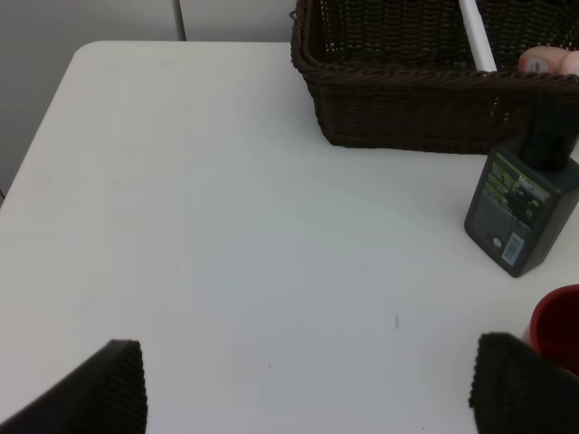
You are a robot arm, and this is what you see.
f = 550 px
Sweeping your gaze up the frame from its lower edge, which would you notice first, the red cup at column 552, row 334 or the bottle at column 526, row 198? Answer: the red cup
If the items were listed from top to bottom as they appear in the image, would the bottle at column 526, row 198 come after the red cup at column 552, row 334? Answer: no
